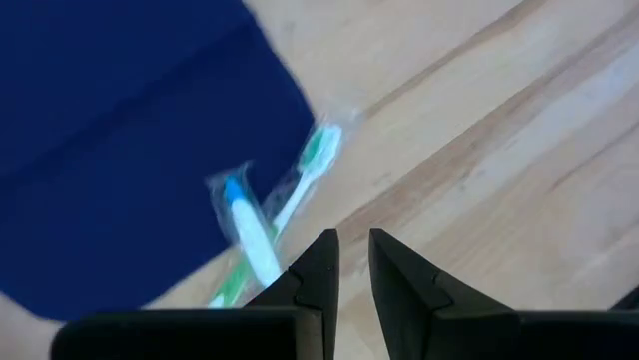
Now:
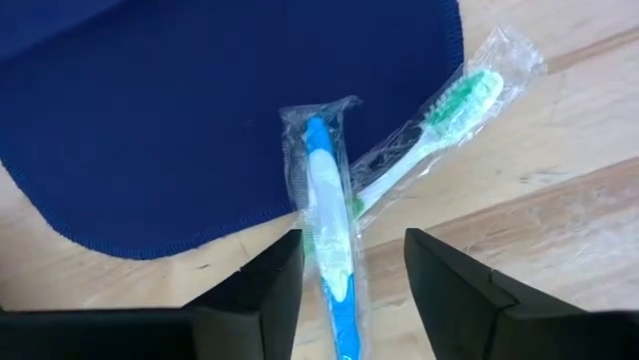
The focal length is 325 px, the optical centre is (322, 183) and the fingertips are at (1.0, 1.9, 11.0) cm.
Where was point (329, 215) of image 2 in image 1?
[256, 242]
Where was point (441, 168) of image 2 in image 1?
[321, 190]
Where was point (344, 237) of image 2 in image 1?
[270, 254]
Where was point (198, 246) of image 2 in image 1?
[161, 294]
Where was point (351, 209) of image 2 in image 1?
[270, 233]
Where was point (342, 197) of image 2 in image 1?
[261, 227]
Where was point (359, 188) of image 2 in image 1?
[272, 217]
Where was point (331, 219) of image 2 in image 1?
[258, 244]
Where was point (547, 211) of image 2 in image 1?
[397, 200]
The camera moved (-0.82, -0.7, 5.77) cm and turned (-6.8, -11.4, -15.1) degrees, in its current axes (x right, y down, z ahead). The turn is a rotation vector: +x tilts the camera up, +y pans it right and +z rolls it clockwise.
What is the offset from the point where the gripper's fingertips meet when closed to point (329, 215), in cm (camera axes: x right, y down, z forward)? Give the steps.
In image 1: (256, 242)
Lens distortion: small
Corrected for the turn = (256, 242) rotated by (6.8, 11.4, 15.1) degrees = (314, 192)
Parallax in y = 192 − 215 = -23 px
Pixels from centre = 192 − 183 = 9 px
Depth = (focal length × move down − pixels from centre × move ahead) / parallax = (325 × (-0.7) − 9 × 5.77) / (-23) = (-227.5 − 51.93) / (-23) = -279.43 / (-23) = 12.1 cm
Right of the camera = (x − centre x) × depth / focal length = (329 − 322) × 12.1 / 325 = 0.3 cm
Down from the camera = (y − centre y) × depth / focal length = (215 − 183) × 12.1 / 325 = 1.2 cm
From the fingertips = (right, down, depth) − fingertips = (0.3, 1.2, 12.1) − (1.0, 1.9, 11.0) = (-0.7, -0.7, 1.1) cm
Between the fingers? maybe
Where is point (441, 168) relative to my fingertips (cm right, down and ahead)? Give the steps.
In image 1: (321, 190)
Lens distortion: small
Corrected for the turn = (321, 190) rotated by (6.8, 11.4, 15.1) degrees = (389, 160)
Parallax in x = 389 − 441 = -52 px
Pixels from centre = 389 − 322 = 67 px
Depth = (focal length × move right − pixels from centre × move ahead) / parallax = (325 × (-0.82) − 67 × 5.77) / (-52) = (-266.5 − 386.59) / (-52) = -653.09 / (-52) = 12.6 cm
Right of the camera = (x − centre x) × depth / focal length = (441 − 322) × 12.6 / 325 = 4.6 cm
Down from the camera = (y − centre y) × depth / focal length = (168 − 183) × 12.6 / 325 = -0.6 cm
From the fingertips = (right, down, depth) − fingertips = (4.6, -0.6, 12.6) − (1.0, 1.9, 11.0) = (3.6, -2.5, 1.6) cm
Between the fingers? no
